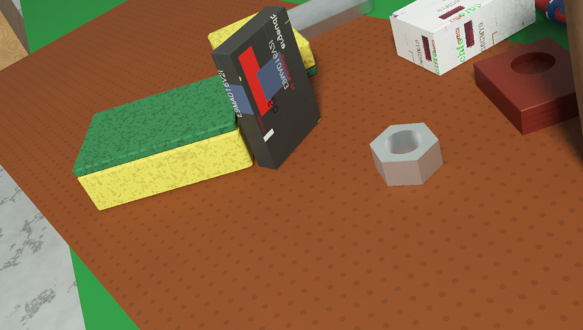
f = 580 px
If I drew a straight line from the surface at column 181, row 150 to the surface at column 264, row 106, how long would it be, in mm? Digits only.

59

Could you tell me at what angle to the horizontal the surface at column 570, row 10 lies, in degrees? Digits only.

86

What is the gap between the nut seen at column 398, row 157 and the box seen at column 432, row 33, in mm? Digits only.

73

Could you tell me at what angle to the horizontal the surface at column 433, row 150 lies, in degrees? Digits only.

89

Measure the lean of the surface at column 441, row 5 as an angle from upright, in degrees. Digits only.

90

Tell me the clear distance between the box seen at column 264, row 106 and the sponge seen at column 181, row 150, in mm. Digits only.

4

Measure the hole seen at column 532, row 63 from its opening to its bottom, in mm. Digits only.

6

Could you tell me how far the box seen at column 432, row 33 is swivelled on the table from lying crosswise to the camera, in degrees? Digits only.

27

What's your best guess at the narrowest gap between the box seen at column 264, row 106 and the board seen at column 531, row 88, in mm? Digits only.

99

